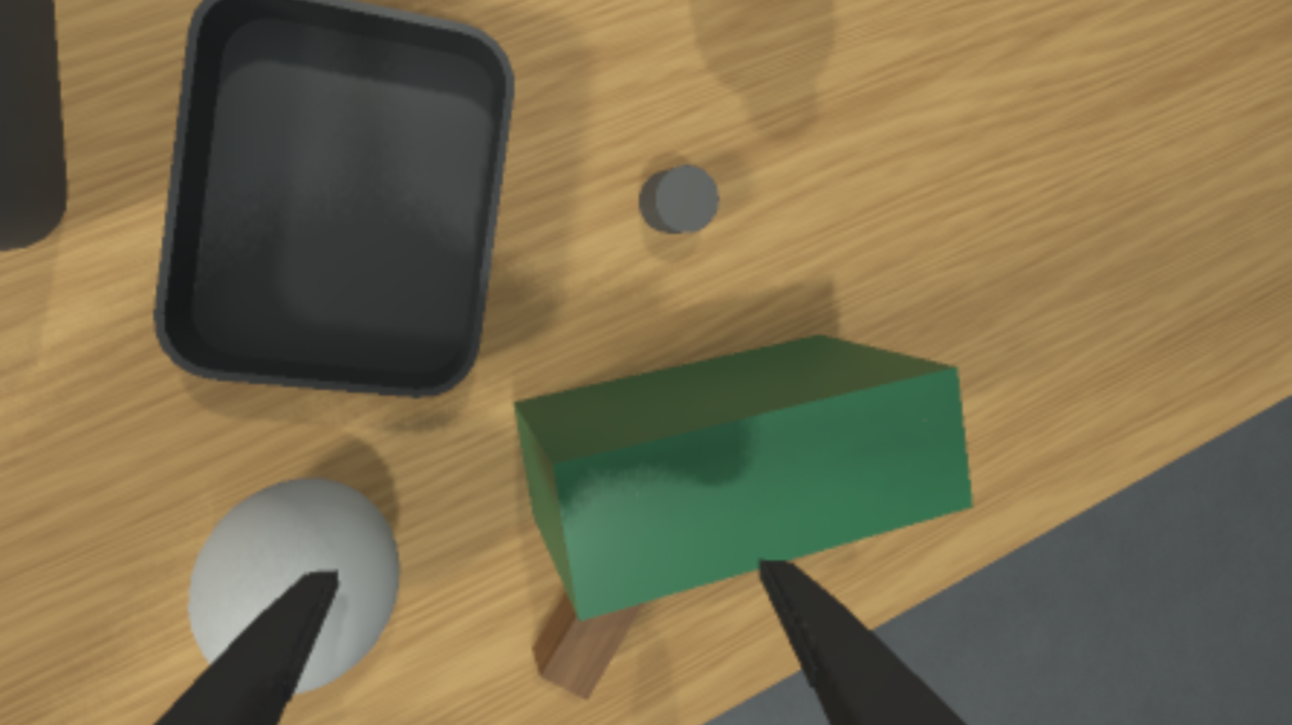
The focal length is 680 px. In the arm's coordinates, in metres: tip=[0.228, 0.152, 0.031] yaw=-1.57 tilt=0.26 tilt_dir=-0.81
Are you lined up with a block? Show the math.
Block: pixel (738, 466)
Going straight down, the gripper lands at: (498, 450)
Offset right in the picture ≈ 0.066 m
Offset up in the picture ≈ 0.014 m (measured in the arm's xy plane; from this camera angle, the point appears below the landing spot)
Picture right, in the arm's axes = (cos(yaw), sin(yaw)) = (cos(-1.57), sin(-1.57)) = (0.001, -1.000)
Picture up, in the arm's axes = (-sin(yaw), cos(yaw)) = (1.000, 0.001)
Move = offset right × picture right + offset up × picture up = 0.066 × (0.001, -1.000) + 0.014 × (1.000, 0.001) = (0.014, -0.066) m
Target = tip + move = (0.228, 0.152) + (0.014, -0.066) = (0.242, 0.086) m
Length of the move = √(0.014² + (-0.066)²) = 0.067 m
Lined up (within 0.02 m)? 0.067 ≥ 0.02, so no
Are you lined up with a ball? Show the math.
Ball: pixel (290, 547)
Going straight down, the gripper lands at: (498, 450)
Offset right in the picture ≈ -0.071 m
Offset up in the picture ≈ -0.006 m
Picture right, in the arm's axes = (cos(yaw), sin(yaw)) = (cos(-1.57), sin(-1.57)) = (0.001, -1.000)
Picture up, in the arm's axes = (-sin(yaw), cos(yaw)) = (1.000, 0.001)
Move = offset right × picture right + offset up × picture up = -0.071 × (0.001, -1.000) + (-0.006) × (1.000, 0.001) = (-0.006, 0.071) m
Target = tip + move = (0.228, 0.152) + (-0.006, 0.071) = (0.222, 0.223) m
Length of the move = √((-0.006)² + 0.071²) = 0.071 m
Lined up (within 0.02 m)? 0.071 ≥ 0.02, so no
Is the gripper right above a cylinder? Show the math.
Cylinder: pixel (680, 200)
Going straight down, the gripper lands at: (498, 450)
Offset right in the picture ≈ 0.070 m
Offset up in the picture ≈ 0.100 m
Picture right, in the arm's axes = (cos(yaw), sin(yaw)) = (cos(-1.57), sin(-1.57)) = (0.001, -1.000)
Picture up, in the arm's axes = (-sin(yaw), cos(yaw)) = (1.000, 0.001)
Move = offset right × picture right + offset up × picture up = 0.070 × (0.001, -1.000) + 0.100 × (1.000, 0.001) = (0.100, -0.070) m
Target = tip + move = (0.228, 0.152) + (0.100, -0.070) = (0.328, 0.082) m
Length of the move = √(0.100² + (-0.070)²) = 0.122 m
Lined up (within 0.02 m)? 0.122 ≥ 0.02, so no
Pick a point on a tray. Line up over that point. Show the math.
Tray: pixel (330, 194)
Going straight down, the gripper lands at: (498, 450)
Offset right in the picture ≈ -0.062 m
Offset up in the picture ≈ 0.104 m
Picture right, in the arm's axes = (cos(yaw), sin(yaw)) = (cos(-1.57), sin(-1.57)) = (0.001, -1.000)
Picture up, in the arm's axes = (-sin(yaw), cos(yaw)) = (1.000, 0.001)
Move = offset right × picture right + offset up × picture up = -0.062 × (0.001, -1.000) + 0.104 × (1.000, 0.001) = (0.104, 0.062) m
Target = tip + move = (0.228, 0.152) + (0.104, 0.062) = (0.332, 0.214) m
Length of the move = √(0.104² + 0.062²) = 0.121 m
Lined up before moving (within 0.02 m)? 0.121 ≥ 0.02, so no
